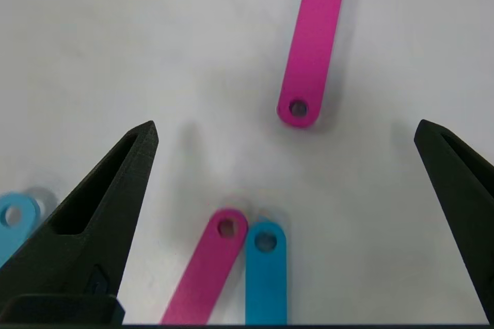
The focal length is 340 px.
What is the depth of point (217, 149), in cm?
16.3
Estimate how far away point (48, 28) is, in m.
0.17
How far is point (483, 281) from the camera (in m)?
0.09
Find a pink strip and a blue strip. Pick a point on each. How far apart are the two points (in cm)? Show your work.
Pink strip: at (307, 65), depth ≈ 16.0 cm
Blue strip: at (266, 262), depth ≈ 14.6 cm
Offset across the image ≈ 9.2 cm
Depth offset = 16.0 - 14.6 = 1.4 cm
Straight-line distance = √(offset across the image² + depth offset²) = √(9.2² + 1.4²) = 9.3 cm
